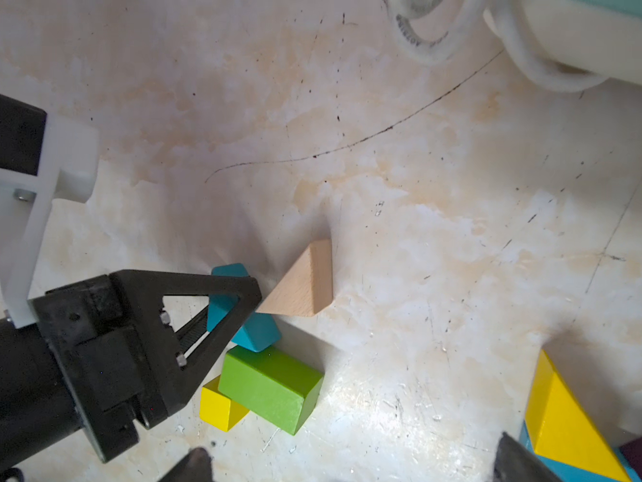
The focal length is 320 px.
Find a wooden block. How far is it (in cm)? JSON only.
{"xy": [302, 294], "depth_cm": 18.7}
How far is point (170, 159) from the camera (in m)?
0.238
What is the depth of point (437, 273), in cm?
18.9
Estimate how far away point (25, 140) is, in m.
0.135
